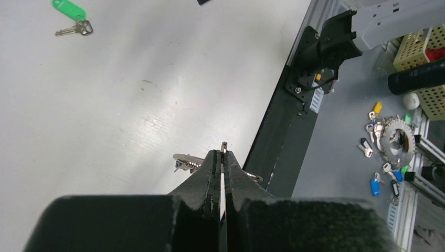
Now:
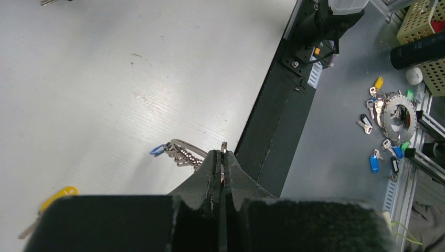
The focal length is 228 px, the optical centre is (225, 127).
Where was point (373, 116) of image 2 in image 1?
[373, 140]
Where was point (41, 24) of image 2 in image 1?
[59, 53]
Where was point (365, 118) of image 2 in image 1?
[365, 142]
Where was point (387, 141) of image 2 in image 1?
[387, 164]
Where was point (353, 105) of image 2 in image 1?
[354, 129]
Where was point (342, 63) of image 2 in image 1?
[343, 88]
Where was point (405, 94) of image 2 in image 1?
[403, 119]
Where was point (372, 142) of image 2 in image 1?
[372, 165]
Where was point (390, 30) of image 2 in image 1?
[387, 57]
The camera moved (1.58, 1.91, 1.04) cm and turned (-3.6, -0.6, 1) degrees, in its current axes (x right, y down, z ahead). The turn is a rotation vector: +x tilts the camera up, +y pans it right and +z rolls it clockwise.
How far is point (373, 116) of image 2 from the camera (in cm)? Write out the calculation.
Match in image 1: (373, 140)
Lens distortion: small
With the camera's turn undone = (373, 140) rotated by (3.6, 0.6, -1) degrees = (376, 123)
Disparity in y = 123 - 116 = 7 px, too small to triangulate
Estimated depth: about 60.8 cm
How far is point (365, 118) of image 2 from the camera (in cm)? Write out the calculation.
Match in image 1: (365, 142)
Lens distortion: small
With the camera's turn undone = (365, 142) rotated by (3.6, 0.6, -1) degrees = (368, 125)
Disparity in y = 125 - 118 = 7 px, too small to triangulate
Estimated depth: about 59.3 cm
